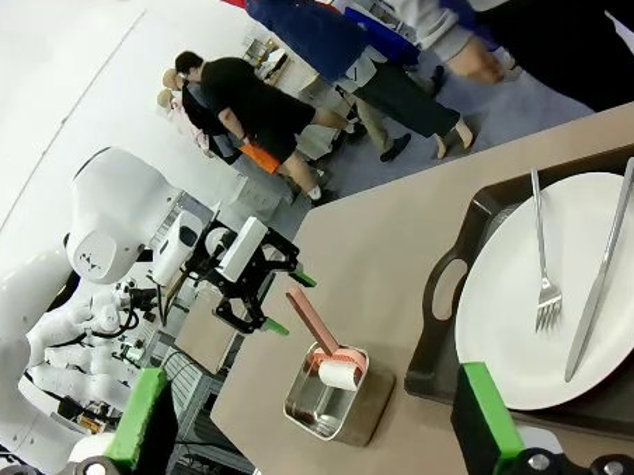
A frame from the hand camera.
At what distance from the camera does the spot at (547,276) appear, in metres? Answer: 0.488 metres or so.
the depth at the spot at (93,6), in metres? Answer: It's about 4.606 metres away.
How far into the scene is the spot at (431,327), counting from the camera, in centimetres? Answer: Roughly 60.1 centimetres from the viewpoint.
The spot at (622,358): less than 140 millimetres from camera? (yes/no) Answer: No
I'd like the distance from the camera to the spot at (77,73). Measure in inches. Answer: I'd say 177.7 inches.
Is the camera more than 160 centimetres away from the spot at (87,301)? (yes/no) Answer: Yes
